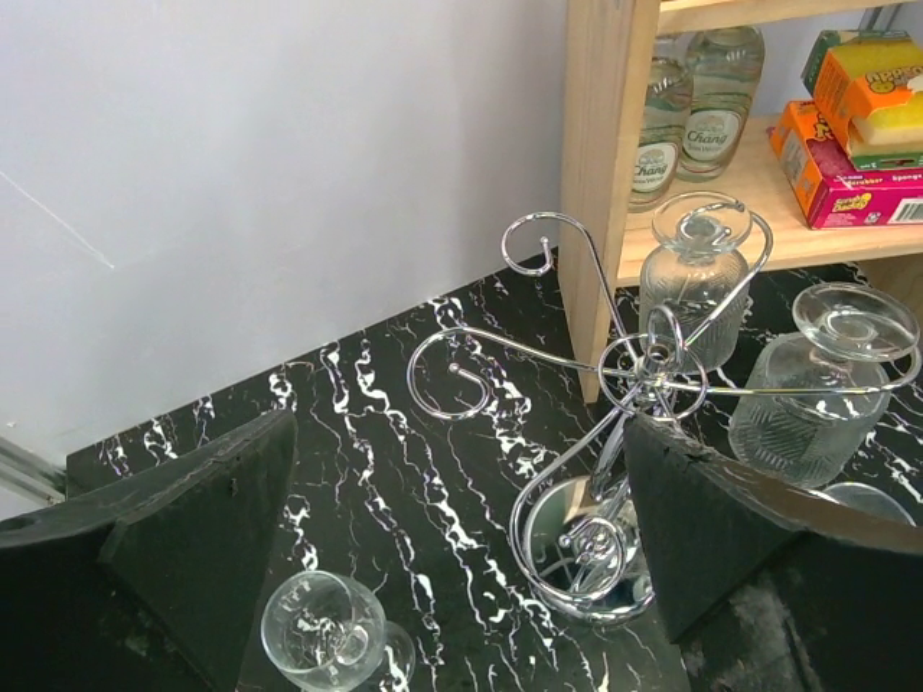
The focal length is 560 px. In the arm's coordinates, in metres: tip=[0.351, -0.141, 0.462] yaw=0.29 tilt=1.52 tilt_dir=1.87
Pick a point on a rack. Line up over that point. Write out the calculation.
Rack: pixel (610, 32)
Where the gripper would land: (513, 672)
Error right in the picture ≈ 0.089 m
Error up in the picture ≈ 0.304 m
Picture right, in the arm's axes = (cos(yaw), sin(yaw)) = (cos(0.29), sin(0.29)) = (0.958, 0.286)
Picture up, in the arm's axes = (-sin(yaw), cos(yaw)) = (-0.286, 0.958)
Move = error right × picture right + error up × picture up = 0.089 × (0.958, 0.286) + 0.304 × (-0.286, 0.958) = (-0.002, 0.317) m
Target = tip + move = (0.351, -0.141) + (-0.002, 0.317) = (0.349, 0.176) m
Length of the move = √((-0.002)² + 0.317²) = 0.317 m
Lined up to begin with (within 0.02 m)? 0.317 ≥ 0.02, so no
